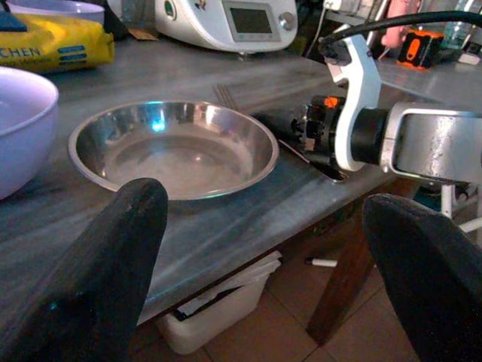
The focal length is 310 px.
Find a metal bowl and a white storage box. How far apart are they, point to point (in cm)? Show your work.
Metal bowl: at (206, 150), depth ≈ 27.6 cm
White storage box: at (188, 335), depth ≈ 72.8 cm
Difference in the image plane ≈ 41.1 cm
Depth difference = 72.8 - 27.6 = 45.2 cm
Distance = sqrt(difference in the image plane^2 + depth difference^2) = sqrt(41.1^2 + 45.2^2) = 61.1 cm
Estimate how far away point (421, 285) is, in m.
0.07
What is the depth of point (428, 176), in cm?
22.2
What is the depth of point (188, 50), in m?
0.61
